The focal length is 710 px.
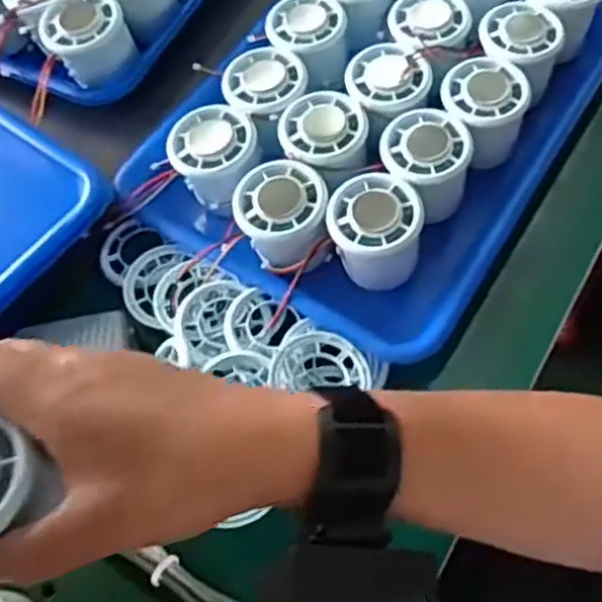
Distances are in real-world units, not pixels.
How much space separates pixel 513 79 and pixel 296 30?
15.6 cm

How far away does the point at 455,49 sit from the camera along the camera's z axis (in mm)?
470

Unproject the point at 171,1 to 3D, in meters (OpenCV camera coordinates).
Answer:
(-0.100, -0.232, 0.542)

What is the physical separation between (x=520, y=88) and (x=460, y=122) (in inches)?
1.91

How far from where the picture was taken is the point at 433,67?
0.46 m

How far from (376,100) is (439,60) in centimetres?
5.5

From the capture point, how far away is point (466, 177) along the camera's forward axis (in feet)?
1.54

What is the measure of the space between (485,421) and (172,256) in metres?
0.25

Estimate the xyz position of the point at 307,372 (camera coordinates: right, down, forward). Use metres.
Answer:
(0.005, 0.041, 0.418)

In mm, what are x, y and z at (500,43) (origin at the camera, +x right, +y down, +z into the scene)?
(135, -174, 455)

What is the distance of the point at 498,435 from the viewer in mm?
316

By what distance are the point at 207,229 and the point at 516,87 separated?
227 millimetres

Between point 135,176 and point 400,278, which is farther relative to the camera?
point 135,176

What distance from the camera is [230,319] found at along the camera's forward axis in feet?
1.43

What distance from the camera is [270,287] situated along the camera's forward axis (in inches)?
17.81

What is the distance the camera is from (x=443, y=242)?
46.5 cm

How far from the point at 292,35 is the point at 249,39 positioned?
55 millimetres

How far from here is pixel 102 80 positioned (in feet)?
1.74

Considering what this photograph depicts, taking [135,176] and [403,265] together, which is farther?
[135,176]

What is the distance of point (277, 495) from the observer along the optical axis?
0.956ft

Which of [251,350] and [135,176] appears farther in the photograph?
[135,176]
